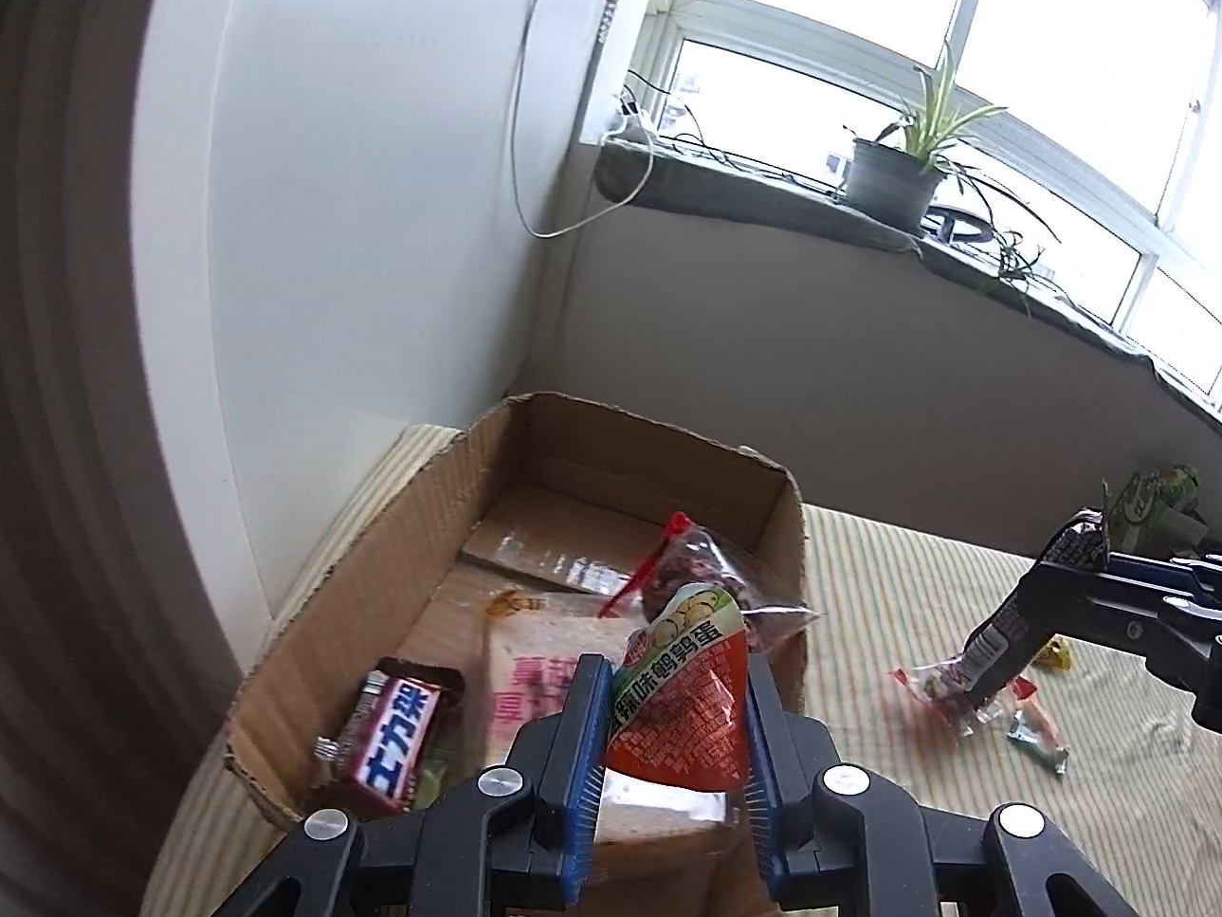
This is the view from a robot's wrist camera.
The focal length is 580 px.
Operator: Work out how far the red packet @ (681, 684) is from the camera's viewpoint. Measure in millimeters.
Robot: 103 millimetres
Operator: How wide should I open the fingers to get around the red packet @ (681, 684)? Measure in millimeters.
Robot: 25 millimetres
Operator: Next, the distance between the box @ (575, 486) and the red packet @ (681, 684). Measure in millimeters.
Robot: 258 millimetres
